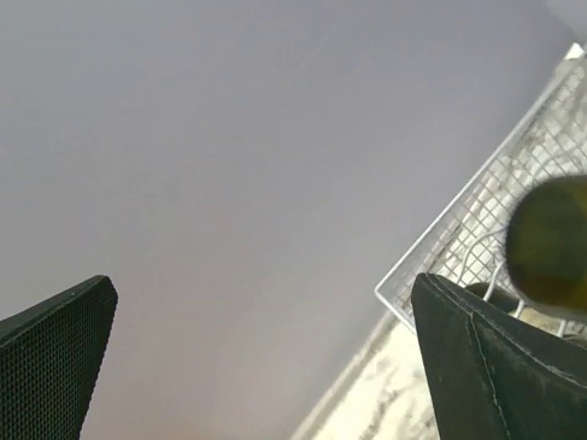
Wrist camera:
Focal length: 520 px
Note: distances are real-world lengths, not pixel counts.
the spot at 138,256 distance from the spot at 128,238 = 2.3 centimeters
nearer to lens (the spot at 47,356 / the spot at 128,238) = The spot at 47,356
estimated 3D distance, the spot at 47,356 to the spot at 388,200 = 61.5 centimeters
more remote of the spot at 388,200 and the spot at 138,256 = The spot at 388,200
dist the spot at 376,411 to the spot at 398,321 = 12.2 centimeters
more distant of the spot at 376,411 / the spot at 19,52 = The spot at 376,411
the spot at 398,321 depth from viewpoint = 67.4 centimeters
